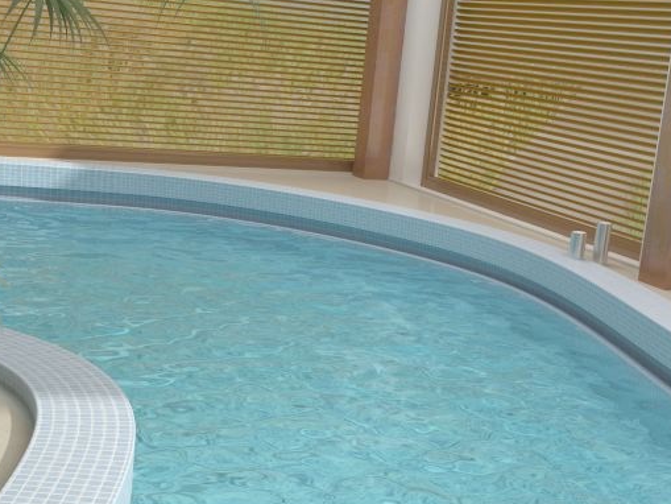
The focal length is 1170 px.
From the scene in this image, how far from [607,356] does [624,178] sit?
9957 millimetres

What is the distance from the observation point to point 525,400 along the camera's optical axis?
617 cm

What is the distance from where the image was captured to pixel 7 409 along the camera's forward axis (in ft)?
14.8

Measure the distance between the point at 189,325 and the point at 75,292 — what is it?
3.17 feet

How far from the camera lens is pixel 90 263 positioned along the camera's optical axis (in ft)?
27.5

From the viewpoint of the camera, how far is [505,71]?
37.7 ft

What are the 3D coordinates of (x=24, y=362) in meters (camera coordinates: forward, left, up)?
(4.87, 1.29, -0.46)

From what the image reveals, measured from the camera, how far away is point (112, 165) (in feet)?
38.4

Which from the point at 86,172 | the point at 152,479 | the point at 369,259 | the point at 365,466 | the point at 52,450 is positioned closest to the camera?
the point at 52,450

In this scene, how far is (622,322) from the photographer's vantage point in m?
7.27

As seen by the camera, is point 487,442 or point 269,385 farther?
point 269,385

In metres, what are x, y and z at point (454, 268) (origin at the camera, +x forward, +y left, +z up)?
(9.55, -0.97, -0.14)

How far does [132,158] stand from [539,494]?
7.98m

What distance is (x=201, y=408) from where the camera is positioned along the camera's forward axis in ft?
18.2

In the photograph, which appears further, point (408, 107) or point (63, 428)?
point (408, 107)

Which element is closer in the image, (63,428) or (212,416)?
(63,428)

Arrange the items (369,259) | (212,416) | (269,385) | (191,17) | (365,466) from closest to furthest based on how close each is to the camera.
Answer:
(365,466) < (212,416) < (269,385) < (369,259) < (191,17)

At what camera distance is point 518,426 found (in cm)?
573

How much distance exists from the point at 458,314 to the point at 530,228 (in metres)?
2.49

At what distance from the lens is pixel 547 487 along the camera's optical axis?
497 cm

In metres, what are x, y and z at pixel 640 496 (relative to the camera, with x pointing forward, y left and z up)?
(4.97, -1.30, -1.04)

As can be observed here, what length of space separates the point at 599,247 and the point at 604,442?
3457 mm

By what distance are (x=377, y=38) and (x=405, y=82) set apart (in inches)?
21.3
